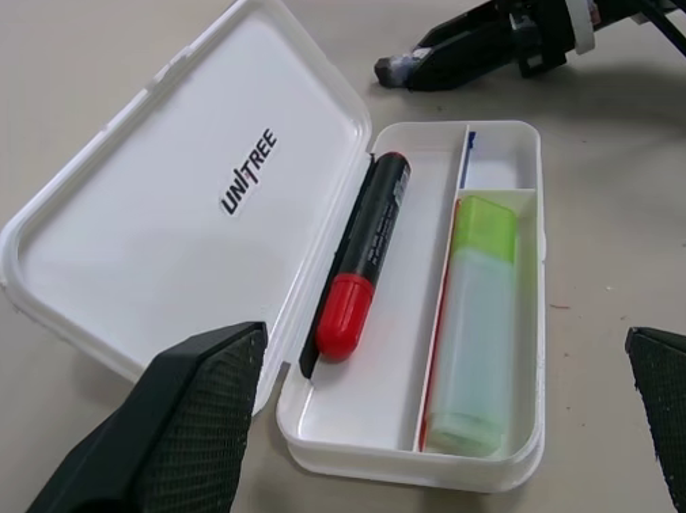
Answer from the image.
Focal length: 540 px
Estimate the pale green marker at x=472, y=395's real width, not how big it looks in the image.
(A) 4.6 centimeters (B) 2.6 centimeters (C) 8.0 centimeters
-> B
